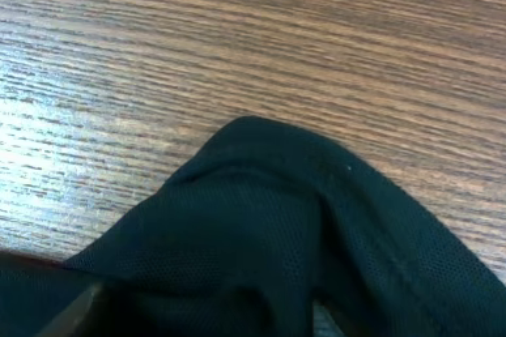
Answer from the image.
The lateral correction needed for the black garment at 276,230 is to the right.
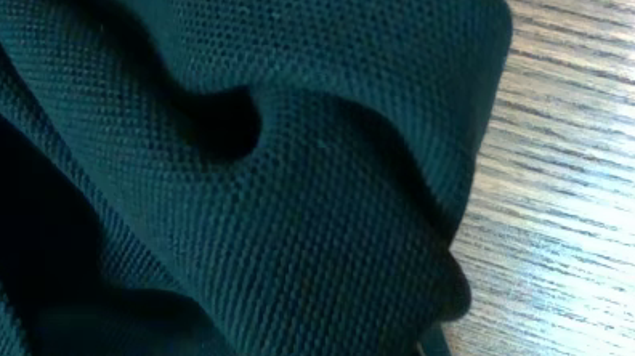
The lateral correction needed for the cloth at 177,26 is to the left.
